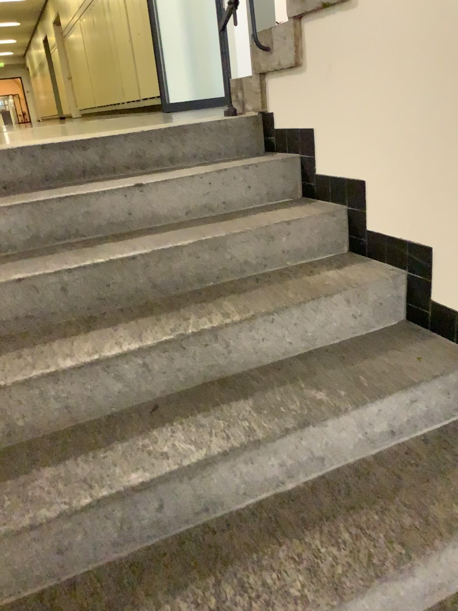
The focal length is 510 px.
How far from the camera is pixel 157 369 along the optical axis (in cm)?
133

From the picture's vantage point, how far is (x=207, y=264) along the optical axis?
5.31 feet

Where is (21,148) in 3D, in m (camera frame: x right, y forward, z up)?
(-0.77, 1.89, 0.56)

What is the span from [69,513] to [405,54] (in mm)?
1380

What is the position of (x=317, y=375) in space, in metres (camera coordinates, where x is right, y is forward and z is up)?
(0.24, 1.37, -0.20)

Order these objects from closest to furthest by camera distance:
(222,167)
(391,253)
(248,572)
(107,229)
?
(248,572)
(391,253)
(107,229)
(222,167)

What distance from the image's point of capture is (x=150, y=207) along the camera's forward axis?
70.6 inches

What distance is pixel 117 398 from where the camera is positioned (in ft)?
4.28

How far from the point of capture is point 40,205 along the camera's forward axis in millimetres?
1668

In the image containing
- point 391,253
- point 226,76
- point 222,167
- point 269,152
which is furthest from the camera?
point 226,76

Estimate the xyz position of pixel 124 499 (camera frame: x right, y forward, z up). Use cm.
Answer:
(-21, 105, -41)

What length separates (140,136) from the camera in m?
2.04

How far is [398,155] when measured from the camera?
58.0 inches

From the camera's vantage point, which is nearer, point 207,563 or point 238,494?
point 207,563

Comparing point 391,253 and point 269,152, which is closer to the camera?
point 391,253

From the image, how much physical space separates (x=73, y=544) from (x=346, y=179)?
53.1 inches

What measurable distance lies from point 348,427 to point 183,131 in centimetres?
137

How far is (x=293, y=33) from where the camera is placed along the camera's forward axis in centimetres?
181

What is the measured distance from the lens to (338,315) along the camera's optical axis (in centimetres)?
150

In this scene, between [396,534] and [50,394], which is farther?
[50,394]

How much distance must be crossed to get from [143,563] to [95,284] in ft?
2.52

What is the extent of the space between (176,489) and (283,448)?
26 cm

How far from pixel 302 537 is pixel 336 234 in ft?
3.40
